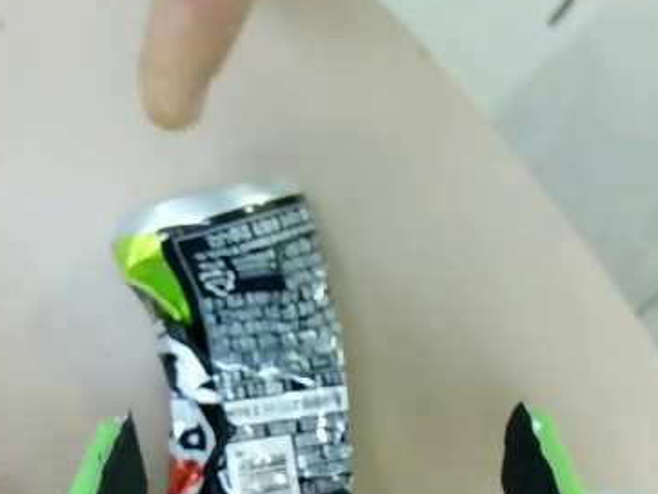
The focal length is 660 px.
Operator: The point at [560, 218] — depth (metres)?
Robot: About 0.21 metres.
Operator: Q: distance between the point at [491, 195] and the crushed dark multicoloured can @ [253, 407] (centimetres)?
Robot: They're about 10 centimetres apart.
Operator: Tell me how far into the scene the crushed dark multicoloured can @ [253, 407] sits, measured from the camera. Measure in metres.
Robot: Around 0.16 metres.
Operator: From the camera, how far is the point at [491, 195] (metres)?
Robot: It's 0.21 metres away.
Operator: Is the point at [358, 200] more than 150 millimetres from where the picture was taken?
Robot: Yes.
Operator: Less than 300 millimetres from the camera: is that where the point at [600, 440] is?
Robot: Yes.
